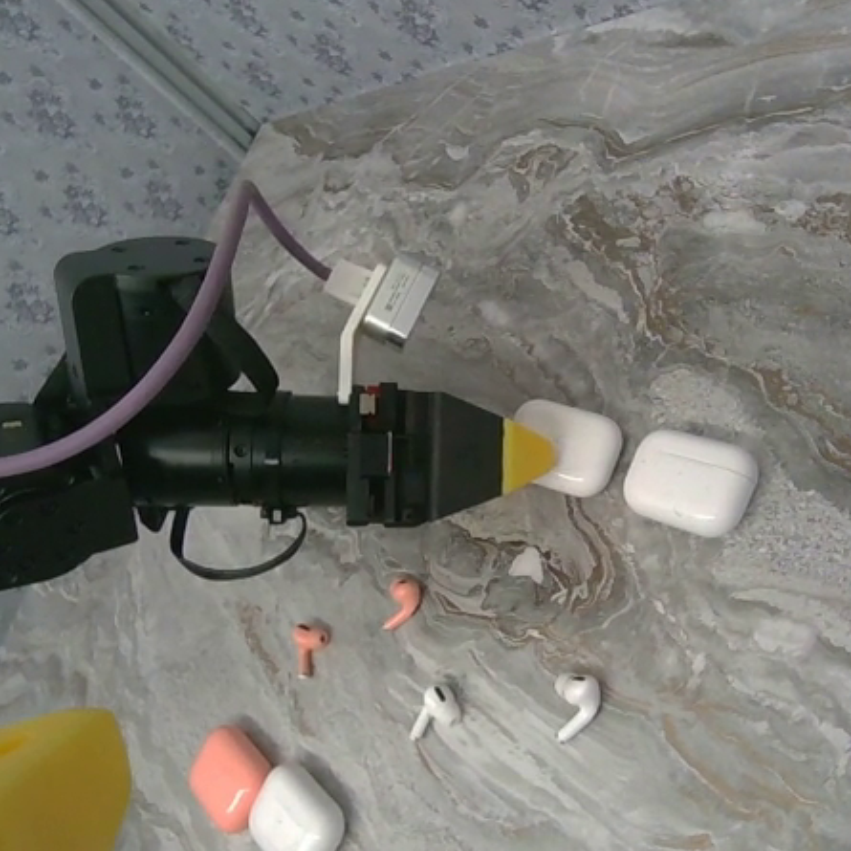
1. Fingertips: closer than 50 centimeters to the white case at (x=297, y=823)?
yep
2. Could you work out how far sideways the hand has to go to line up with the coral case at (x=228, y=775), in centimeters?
left 14.7 centimeters
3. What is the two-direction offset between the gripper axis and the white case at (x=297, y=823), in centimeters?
left 9.7 centimeters, down 26.5 centimeters
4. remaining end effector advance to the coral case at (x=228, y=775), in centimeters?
23.8 centimeters
